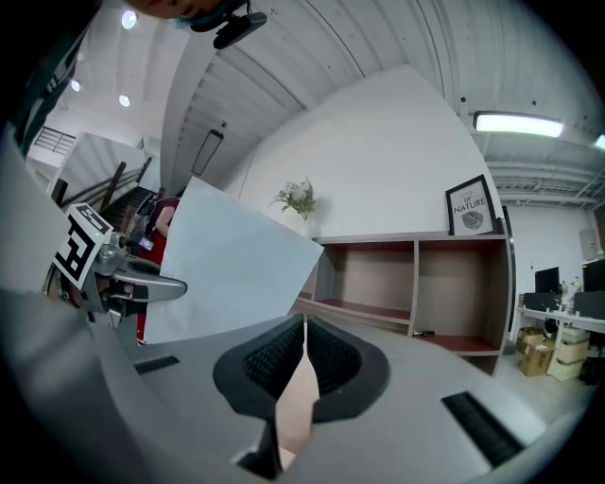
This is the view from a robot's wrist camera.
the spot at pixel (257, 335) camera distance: 7.0 cm
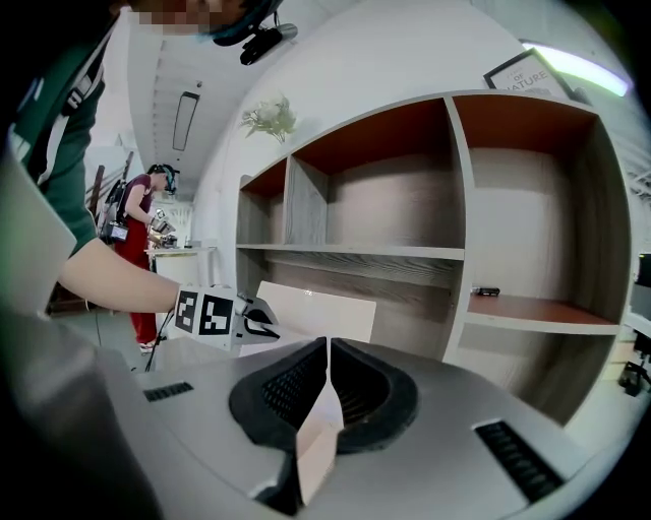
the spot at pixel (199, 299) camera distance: 16.2 cm
